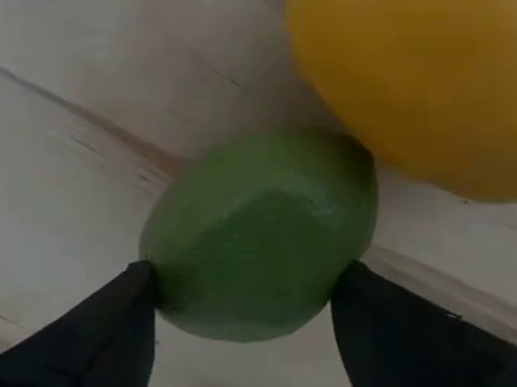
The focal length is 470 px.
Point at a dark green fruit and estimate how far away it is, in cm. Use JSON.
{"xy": [260, 233], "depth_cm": 9.5}
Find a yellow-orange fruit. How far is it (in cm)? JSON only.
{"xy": [472, 54], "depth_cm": 7.0}
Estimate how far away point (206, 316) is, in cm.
10.2
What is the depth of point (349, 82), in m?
0.085
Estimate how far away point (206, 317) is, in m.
0.102
